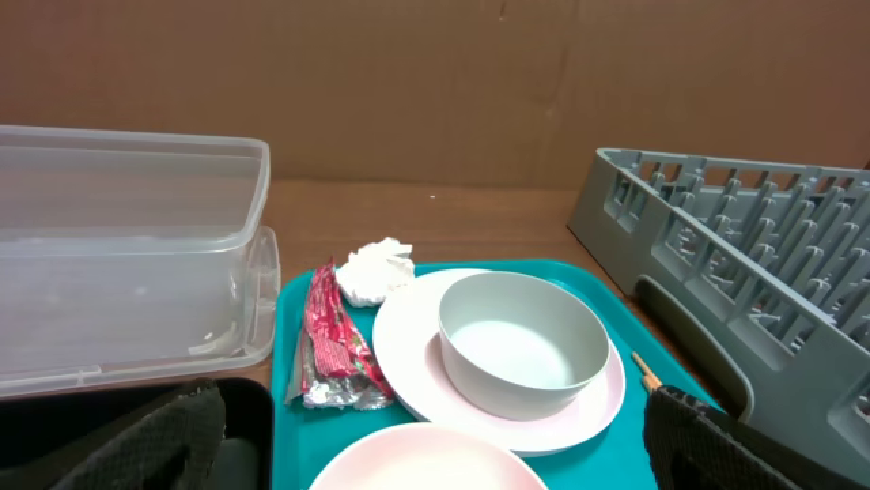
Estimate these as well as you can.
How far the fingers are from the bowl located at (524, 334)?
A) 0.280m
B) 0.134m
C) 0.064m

A

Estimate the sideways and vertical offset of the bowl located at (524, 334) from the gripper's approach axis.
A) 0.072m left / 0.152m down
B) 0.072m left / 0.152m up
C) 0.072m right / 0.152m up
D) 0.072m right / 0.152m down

D

